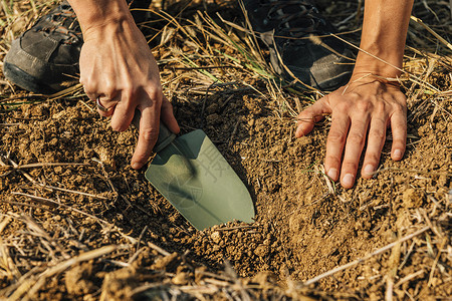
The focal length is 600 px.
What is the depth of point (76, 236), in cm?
61.5
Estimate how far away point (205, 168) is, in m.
0.731
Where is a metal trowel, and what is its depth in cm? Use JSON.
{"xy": [197, 180], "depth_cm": 73.2}
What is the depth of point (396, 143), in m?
0.671
